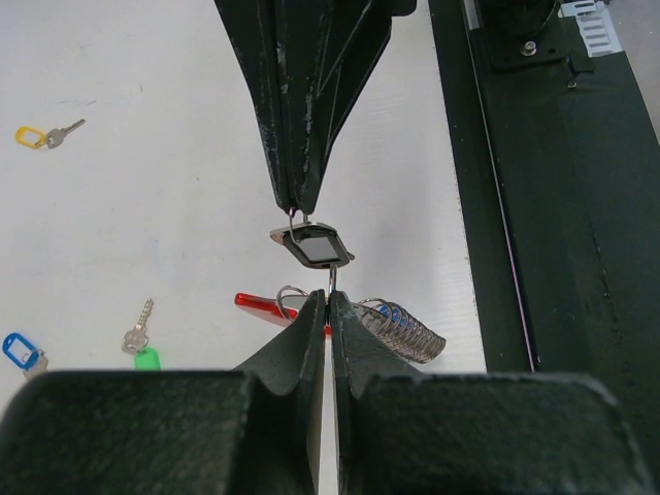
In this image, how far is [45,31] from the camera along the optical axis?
0.560 meters

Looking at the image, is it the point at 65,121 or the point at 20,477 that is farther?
the point at 65,121

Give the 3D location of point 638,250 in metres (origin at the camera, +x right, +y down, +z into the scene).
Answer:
(0.242, -0.003, 0.315)

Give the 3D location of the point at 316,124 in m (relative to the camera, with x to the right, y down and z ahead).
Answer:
(-0.005, -0.041, 0.127)

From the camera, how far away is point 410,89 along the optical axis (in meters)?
0.409

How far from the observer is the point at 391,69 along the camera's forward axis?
0.422 m

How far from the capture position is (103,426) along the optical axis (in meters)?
0.031

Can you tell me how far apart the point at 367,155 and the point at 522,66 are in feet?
0.563

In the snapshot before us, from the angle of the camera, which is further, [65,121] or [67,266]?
[65,121]

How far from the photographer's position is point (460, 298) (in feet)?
1.095

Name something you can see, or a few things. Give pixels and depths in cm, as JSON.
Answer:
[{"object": "black-tagged key", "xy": [315, 248], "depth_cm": 15.6}]

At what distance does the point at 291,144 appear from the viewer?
0.422 feet

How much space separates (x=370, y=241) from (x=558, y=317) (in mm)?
162

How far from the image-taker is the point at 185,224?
0.410m

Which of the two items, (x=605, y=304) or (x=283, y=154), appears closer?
(x=283, y=154)

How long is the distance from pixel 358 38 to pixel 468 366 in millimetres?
257

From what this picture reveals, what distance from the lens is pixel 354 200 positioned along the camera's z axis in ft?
1.252

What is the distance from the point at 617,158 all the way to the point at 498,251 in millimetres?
129
